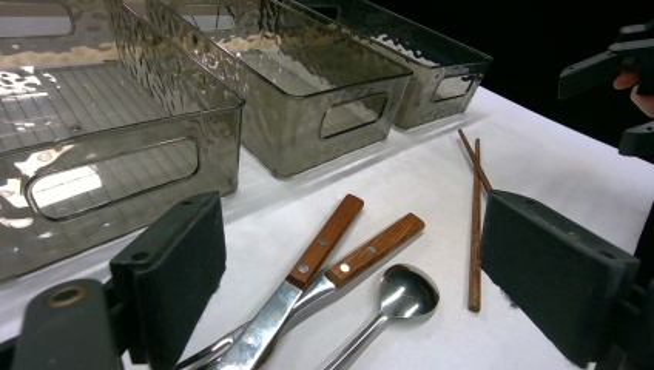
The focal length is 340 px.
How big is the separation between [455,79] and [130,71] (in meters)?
0.360

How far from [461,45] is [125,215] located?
17.50 inches

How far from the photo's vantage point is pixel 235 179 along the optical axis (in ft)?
0.817

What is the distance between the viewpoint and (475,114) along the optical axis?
474mm

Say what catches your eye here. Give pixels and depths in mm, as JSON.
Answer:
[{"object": "wooden-handled knife", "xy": [309, 265], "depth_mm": 204}, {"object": "steel spoon", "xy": [389, 304], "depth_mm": 207}, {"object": "wooden-handled fork", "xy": [363, 258], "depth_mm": 218}]

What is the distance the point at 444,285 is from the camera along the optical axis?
229mm

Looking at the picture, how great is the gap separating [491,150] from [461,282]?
0.222 meters

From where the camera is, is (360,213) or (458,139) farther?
(458,139)

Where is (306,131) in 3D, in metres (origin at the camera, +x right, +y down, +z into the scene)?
(-0.016, -0.041, 0.260)

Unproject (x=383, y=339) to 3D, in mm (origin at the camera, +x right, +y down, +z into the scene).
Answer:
(32, 88, 190)

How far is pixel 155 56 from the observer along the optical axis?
29.2 centimetres

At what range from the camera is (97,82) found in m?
0.336

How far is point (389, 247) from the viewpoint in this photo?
0.761ft

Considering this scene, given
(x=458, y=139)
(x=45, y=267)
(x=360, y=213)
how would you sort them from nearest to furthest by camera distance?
(x=45, y=267), (x=360, y=213), (x=458, y=139)

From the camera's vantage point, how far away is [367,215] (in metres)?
0.269

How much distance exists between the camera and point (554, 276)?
7.2 cm

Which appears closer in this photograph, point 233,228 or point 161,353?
point 161,353

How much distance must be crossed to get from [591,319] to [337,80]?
37.3 centimetres
